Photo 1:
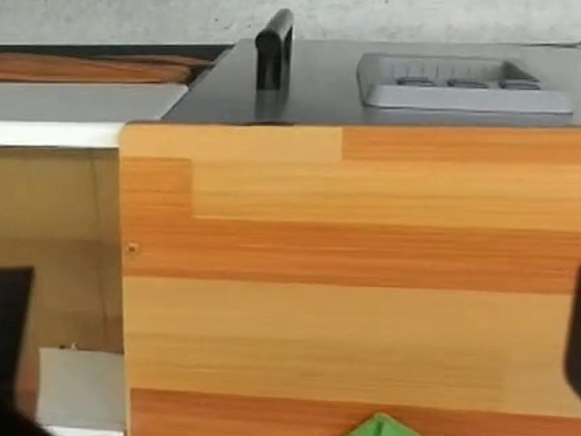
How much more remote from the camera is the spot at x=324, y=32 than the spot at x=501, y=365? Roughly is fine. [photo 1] About 23 inches.
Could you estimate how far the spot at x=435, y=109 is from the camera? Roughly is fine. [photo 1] About 21 inches.
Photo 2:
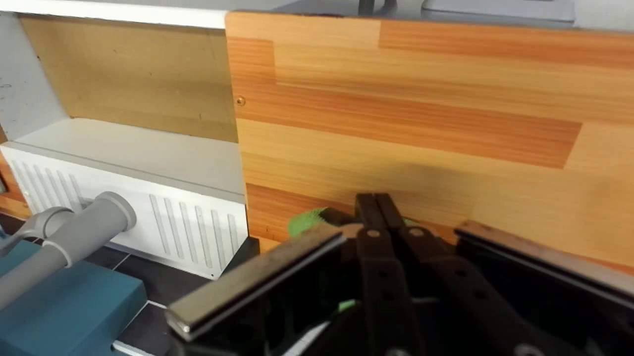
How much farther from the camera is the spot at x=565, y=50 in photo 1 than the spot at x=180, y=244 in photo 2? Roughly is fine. 22 inches.
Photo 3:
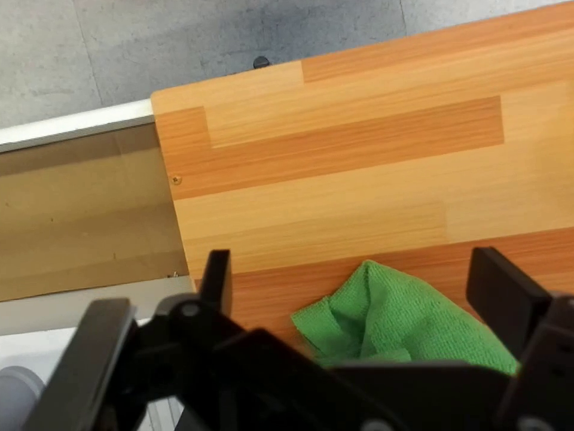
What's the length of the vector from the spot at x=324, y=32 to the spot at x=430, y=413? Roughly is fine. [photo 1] About 25 inches.
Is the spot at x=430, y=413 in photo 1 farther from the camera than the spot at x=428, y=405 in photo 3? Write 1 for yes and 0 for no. 1
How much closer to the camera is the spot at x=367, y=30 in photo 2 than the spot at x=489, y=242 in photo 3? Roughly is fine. 3 inches.
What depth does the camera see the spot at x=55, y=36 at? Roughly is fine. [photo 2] About 16 inches.
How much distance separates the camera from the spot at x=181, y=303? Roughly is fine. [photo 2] About 4 inches.
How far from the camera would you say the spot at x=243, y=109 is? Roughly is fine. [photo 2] About 11 inches.
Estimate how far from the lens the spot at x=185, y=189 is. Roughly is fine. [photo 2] About 13 inches.
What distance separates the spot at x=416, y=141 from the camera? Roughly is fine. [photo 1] About 18 inches.
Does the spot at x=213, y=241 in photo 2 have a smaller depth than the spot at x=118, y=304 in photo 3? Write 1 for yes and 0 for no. 0
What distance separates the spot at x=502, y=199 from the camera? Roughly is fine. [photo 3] About 11 inches.
